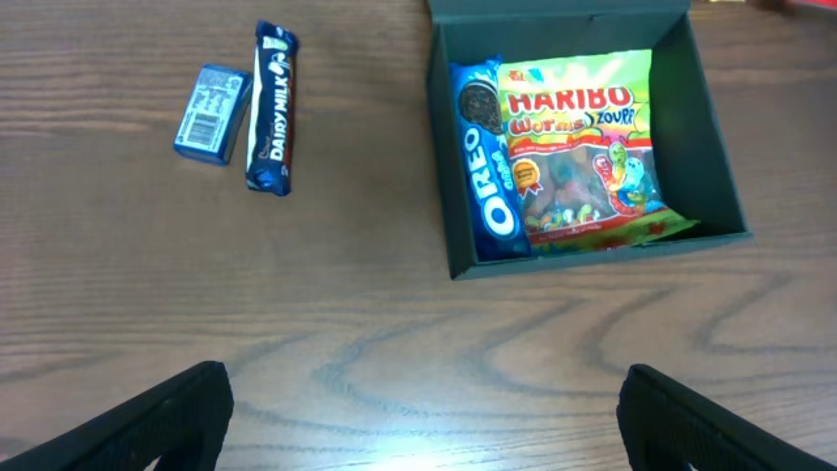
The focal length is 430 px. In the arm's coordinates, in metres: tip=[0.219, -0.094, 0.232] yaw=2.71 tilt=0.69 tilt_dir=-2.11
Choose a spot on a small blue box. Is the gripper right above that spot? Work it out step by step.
Small blue box: pixel (213, 115)
Going straight down, the gripper lands at: (391, 350)
Gap right in the picture: about -0.148 m
Gap up in the picture: about 0.180 m
Picture right, in the arm's axes = (cos(yaw), sin(yaw)) = (cos(2.71), sin(2.71)) = (-0.908, 0.418)
Picture up, in the arm's axes = (-sin(yaw), cos(yaw)) = (-0.418, -0.908)
Move = gap right * picture right + gap up * picture up = -0.148 * (-0.908, 0.418) + 0.180 * (-0.418, -0.908) = (0.059, -0.225) m
New position = tip + move = (0.219, -0.094) + (0.059, -0.225) = (0.278, -0.319) m
Distance to move = sqrt(0.059^2 + (-0.225)^2) = 0.233 m
Lined up (within 0.02 m)? 0.233 >= 0.02, so no
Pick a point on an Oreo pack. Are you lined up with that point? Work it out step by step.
Oreo pack: pixel (501, 240)
Going straight down, the gripper lands at: (391, 350)
Gap right in the picture: about 0.076 m
Gap up in the picture: about 0.080 m
Picture right, in the arm's axes = (cos(yaw), sin(yaw)) = (cos(2.71), sin(2.71)) = (-0.908, 0.418)
Picture up, in the arm's axes = (-sin(yaw), cos(yaw)) = (-0.418, -0.908)
Move = gap right * picture right + gap up * picture up = 0.076 * (-0.908, 0.418) + 0.080 * (-0.418, -0.908) = (-0.102, -0.041) m
New position = tip + move = (0.219, -0.094) + (-0.102, -0.041) = (0.117, -0.135) m
Distance to move = sqrt((-0.102)^2 + (-0.041)^2) = 0.110 m
Lined up (within 0.02 m)? 0.110 >= 0.02, so no
